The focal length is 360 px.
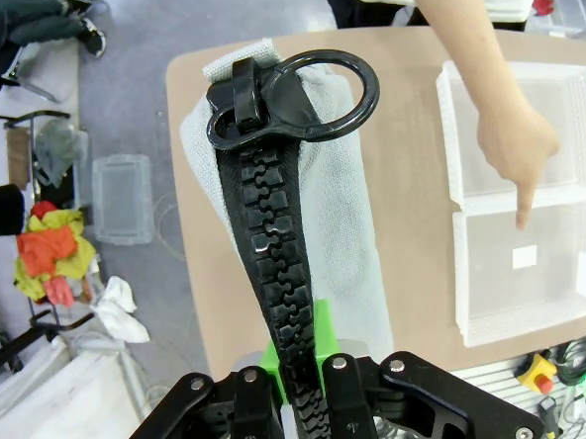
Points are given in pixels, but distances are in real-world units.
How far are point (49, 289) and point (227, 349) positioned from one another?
49.02 inches

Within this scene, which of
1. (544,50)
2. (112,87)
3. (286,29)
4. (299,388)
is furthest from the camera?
(112,87)

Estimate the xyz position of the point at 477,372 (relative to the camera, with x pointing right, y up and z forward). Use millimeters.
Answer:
(427, -353, 705)

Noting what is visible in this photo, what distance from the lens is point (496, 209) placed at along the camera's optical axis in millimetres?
452

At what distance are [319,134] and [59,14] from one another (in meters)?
1.598

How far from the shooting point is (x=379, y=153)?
0.528 meters

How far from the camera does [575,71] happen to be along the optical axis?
418mm

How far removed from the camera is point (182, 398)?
0.097 m

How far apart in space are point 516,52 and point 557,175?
8.73 inches

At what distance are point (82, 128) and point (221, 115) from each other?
1.667 m

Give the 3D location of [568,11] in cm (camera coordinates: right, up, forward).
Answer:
(130.0, 99.2, 111.8)

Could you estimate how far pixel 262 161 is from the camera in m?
0.104

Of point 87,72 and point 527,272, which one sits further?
point 87,72

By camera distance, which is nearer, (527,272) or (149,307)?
(527,272)

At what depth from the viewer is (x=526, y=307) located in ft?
1.761

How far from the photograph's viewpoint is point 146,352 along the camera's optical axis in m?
1.565

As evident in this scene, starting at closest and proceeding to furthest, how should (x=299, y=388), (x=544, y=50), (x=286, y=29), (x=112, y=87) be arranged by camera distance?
1. (x=299, y=388)
2. (x=544, y=50)
3. (x=286, y=29)
4. (x=112, y=87)

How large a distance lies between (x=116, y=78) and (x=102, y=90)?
87 mm

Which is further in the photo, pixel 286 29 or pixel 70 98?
pixel 70 98

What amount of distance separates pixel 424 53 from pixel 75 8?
1540mm

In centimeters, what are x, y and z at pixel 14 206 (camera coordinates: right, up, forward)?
(-116.2, 5.9, 118.2)

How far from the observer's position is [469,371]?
2.320 feet

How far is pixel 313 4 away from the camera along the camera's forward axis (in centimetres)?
126.5
